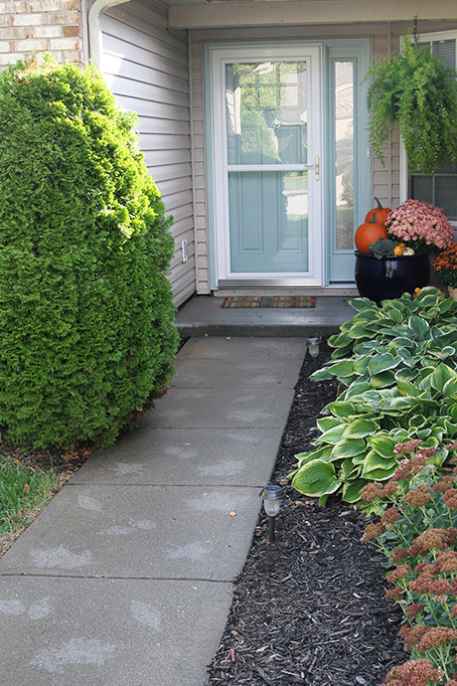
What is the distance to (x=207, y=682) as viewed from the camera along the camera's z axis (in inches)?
97.7

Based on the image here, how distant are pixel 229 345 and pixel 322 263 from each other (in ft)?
5.66

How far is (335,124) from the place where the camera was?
7.85 meters

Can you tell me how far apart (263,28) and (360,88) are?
102cm

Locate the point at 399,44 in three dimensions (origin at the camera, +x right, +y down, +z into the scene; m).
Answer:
(1.52, -2.65, 7.55)

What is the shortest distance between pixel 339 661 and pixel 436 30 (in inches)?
242

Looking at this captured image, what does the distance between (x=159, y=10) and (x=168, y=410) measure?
11.8 ft

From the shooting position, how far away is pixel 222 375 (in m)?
5.88

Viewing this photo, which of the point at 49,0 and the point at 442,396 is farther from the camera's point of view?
the point at 49,0

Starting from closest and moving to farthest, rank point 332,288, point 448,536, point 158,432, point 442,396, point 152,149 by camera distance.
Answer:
point 448,536 < point 442,396 < point 158,432 < point 152,149 < point 332,288

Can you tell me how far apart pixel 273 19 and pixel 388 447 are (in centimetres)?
481

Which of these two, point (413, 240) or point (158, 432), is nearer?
point (158, 432)

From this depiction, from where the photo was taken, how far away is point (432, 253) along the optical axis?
277 inches

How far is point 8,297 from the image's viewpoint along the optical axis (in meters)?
4.00

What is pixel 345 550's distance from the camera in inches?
128

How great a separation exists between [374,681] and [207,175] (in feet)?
20.4

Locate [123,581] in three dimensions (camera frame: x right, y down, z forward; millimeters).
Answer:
(-387, 877, 3099)

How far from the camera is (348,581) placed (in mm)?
3026

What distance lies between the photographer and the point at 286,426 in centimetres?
475

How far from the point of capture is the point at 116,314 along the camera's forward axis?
4139 millimetres

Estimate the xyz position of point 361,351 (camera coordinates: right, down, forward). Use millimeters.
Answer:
(771, 49, 4896)

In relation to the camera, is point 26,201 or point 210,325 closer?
point 26,201

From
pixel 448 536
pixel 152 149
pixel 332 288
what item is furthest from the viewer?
pixel 332 288
